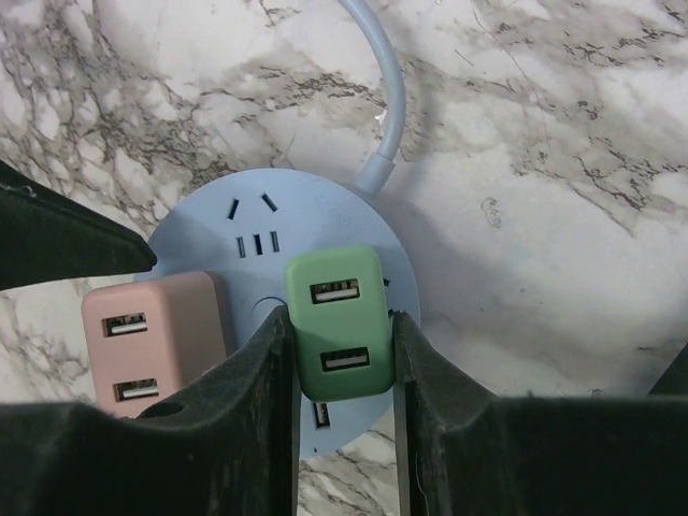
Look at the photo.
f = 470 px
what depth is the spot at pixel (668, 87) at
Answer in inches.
About 6 inches.

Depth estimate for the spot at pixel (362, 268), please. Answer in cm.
About 12 centimeters.

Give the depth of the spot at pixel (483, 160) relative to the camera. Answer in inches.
About 7 inches.

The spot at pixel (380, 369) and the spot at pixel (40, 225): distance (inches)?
About 4 inches.

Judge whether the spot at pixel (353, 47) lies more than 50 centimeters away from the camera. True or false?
False.

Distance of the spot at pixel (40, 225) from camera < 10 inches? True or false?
True.

